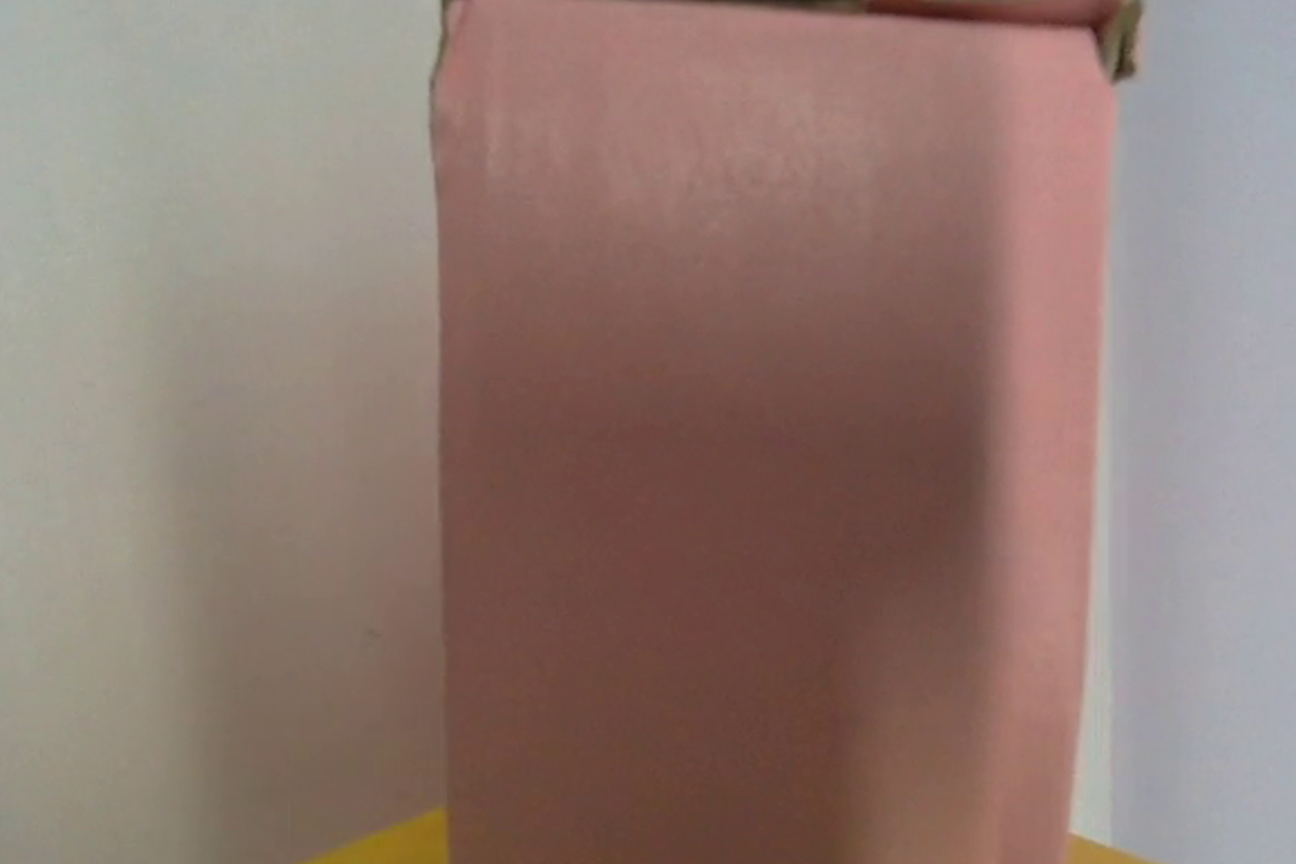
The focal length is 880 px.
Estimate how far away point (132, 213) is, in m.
0.098
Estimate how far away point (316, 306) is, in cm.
11.4
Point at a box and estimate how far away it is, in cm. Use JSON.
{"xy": [774, 514], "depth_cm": 5.2}
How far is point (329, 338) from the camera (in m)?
0.115
